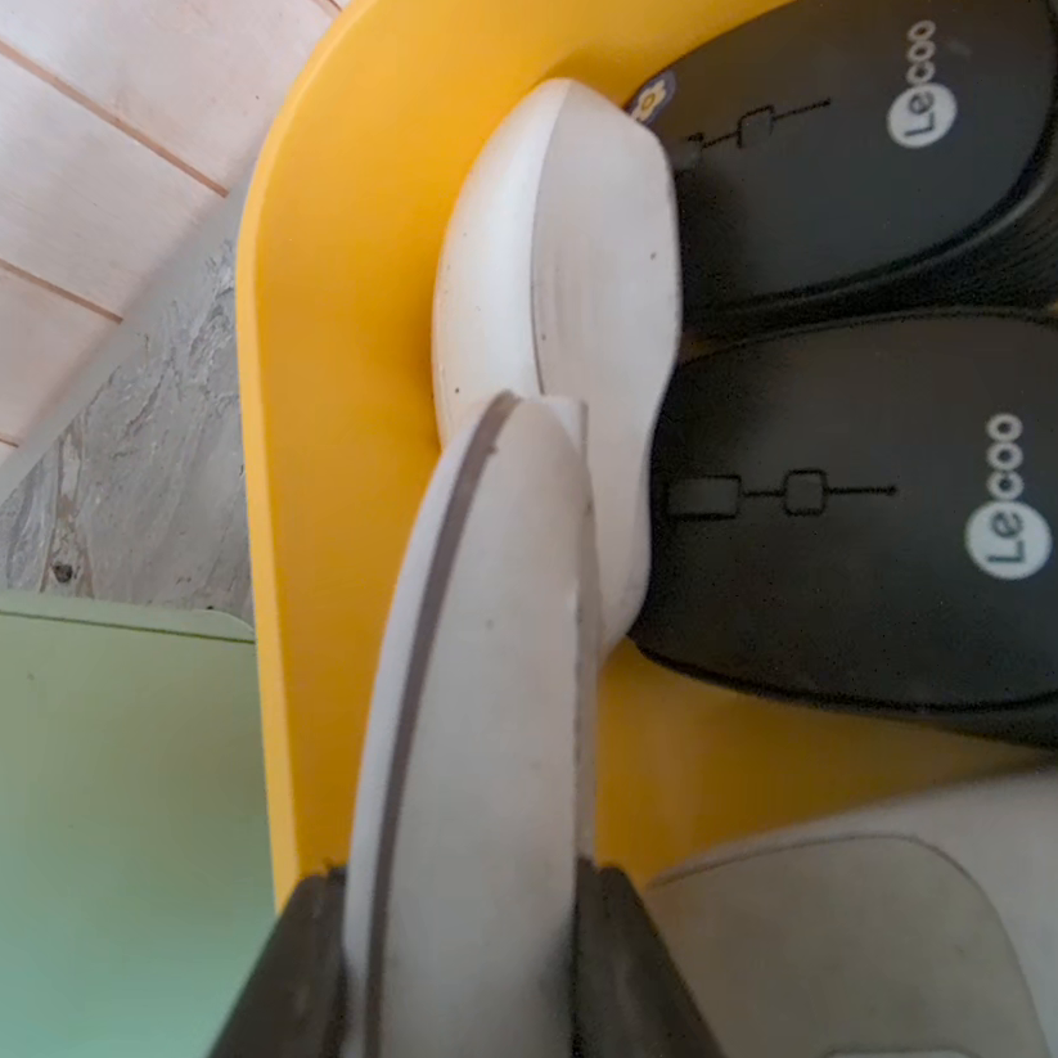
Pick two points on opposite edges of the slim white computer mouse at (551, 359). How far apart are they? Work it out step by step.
True size ≈ 4.0 cm
Opposite edges: (432, 343), (669, 375)
Size in the image = sqrt((669 - 432)^2 + (375 - 343)^2) = 239 px
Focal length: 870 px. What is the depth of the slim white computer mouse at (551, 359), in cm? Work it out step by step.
Distance from the camera = focal length * true size / size in the image = 870 * 4.0 / 239 = 14.6 cm
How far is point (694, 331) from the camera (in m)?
0.15
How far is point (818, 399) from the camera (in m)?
0.13
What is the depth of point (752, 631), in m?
0.13
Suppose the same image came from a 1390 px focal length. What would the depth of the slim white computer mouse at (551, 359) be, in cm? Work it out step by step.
Distance from the camera = focal length * true size / size in the image = 1390 * 4.0 / 239 = 23.3 cm
